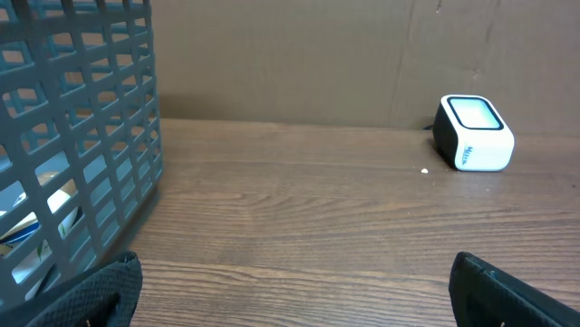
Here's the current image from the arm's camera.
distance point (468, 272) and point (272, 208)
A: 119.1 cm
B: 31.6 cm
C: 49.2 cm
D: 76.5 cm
B

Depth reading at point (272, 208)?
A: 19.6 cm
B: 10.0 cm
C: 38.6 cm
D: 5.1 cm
C

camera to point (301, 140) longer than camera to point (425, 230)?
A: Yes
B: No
A

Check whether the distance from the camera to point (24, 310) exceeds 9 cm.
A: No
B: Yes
A

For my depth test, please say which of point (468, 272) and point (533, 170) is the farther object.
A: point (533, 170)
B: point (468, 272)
A

